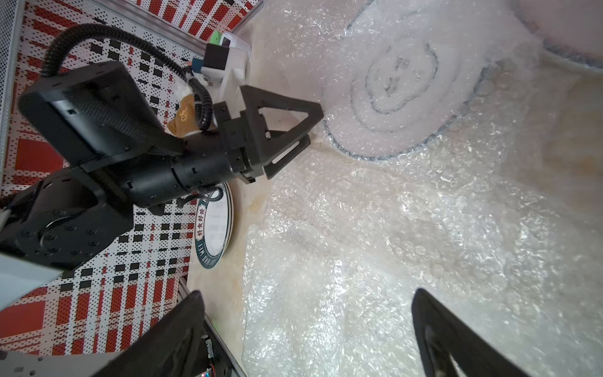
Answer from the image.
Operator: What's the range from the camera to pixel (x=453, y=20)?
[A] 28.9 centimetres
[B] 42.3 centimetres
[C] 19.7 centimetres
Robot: C
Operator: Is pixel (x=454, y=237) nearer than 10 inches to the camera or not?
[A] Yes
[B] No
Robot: A
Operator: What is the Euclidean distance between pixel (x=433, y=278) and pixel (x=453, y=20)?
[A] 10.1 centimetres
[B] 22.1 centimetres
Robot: B
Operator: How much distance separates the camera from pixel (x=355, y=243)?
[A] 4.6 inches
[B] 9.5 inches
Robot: B
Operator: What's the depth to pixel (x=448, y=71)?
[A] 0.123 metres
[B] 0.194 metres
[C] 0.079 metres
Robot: B
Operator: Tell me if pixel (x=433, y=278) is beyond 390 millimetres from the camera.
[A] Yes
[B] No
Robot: B
